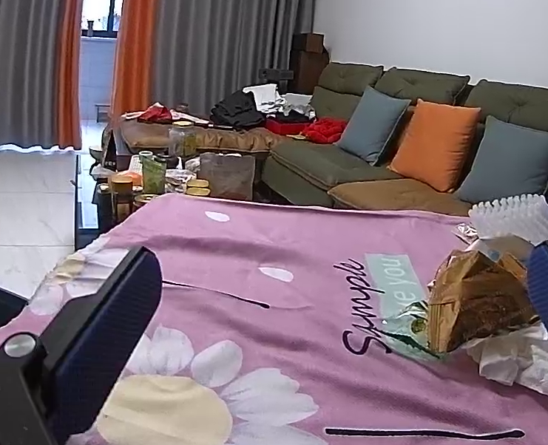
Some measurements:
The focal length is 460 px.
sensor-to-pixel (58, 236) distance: 2.33 m
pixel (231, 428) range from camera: 0.27 m
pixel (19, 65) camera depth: 3.37 m
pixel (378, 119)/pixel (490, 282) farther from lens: Pixel (378, 119)
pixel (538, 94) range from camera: 2.01 m
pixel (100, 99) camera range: 4.01 m
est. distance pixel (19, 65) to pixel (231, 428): 4.06 m
